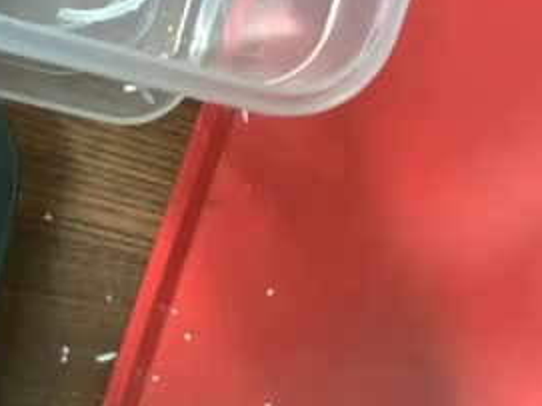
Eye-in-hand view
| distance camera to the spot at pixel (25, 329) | 0.19m |
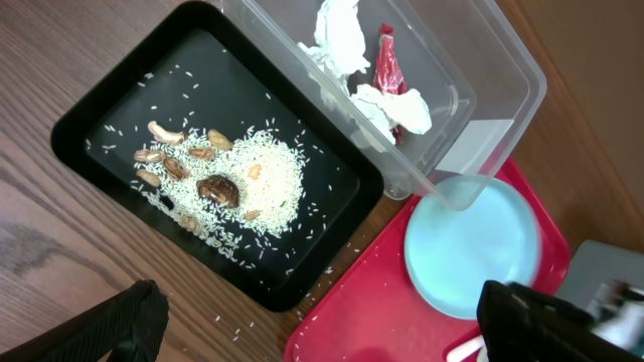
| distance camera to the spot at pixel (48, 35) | 0.28m |
